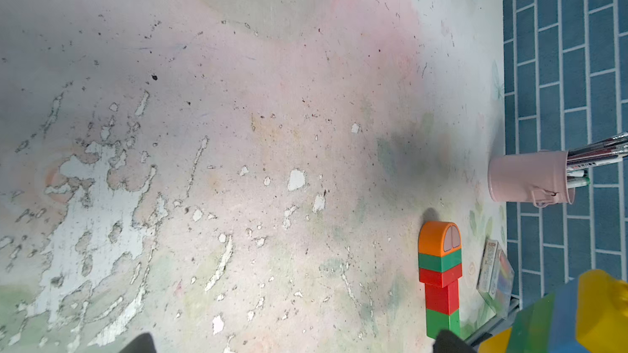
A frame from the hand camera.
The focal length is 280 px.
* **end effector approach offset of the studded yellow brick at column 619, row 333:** 4.2 centimetres
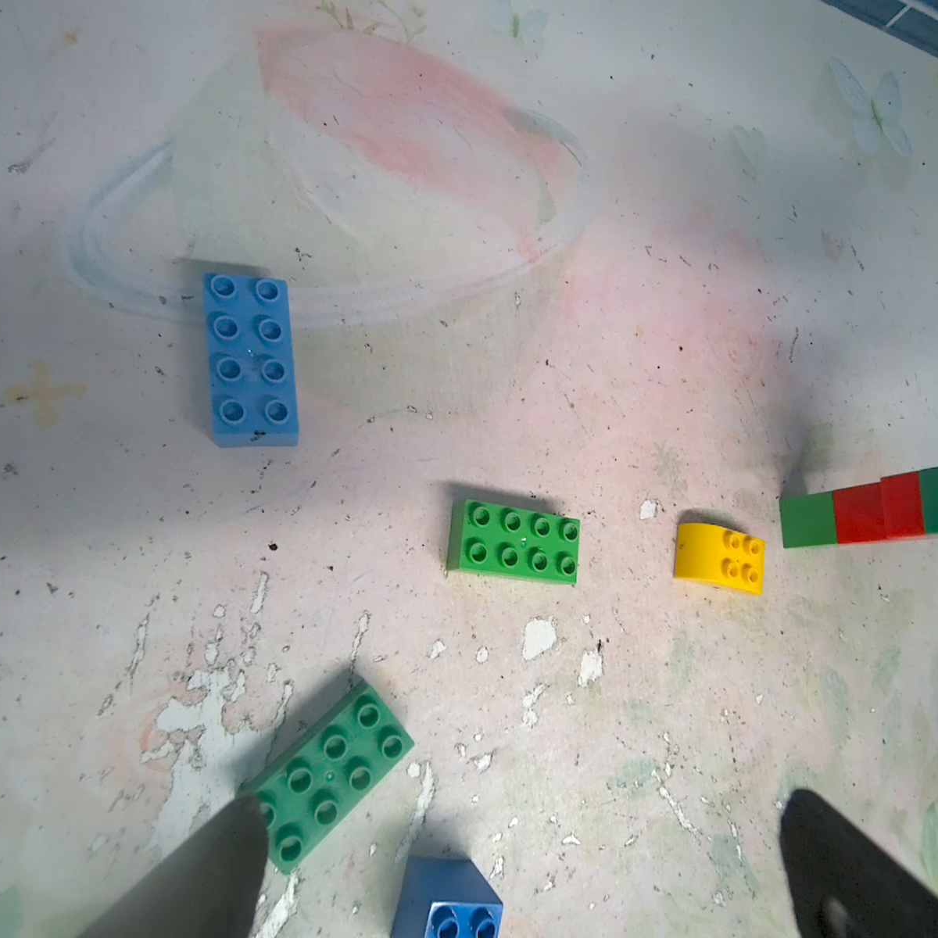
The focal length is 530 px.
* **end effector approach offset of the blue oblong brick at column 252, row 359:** 15.5 centimetres
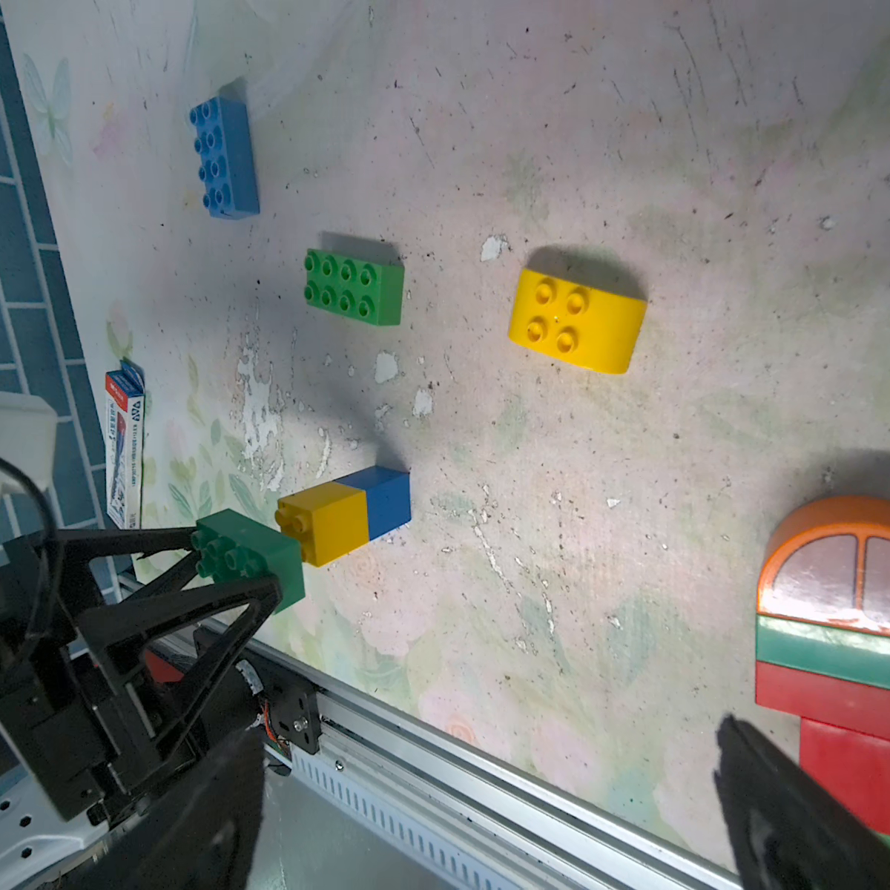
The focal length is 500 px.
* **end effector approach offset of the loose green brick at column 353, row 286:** 24.4 centimetres
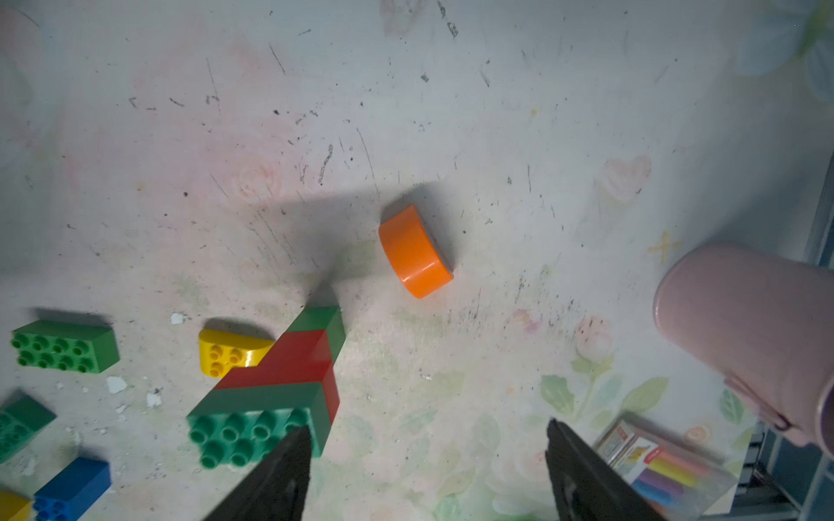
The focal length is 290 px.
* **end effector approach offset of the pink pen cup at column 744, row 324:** 10.1 centimetres
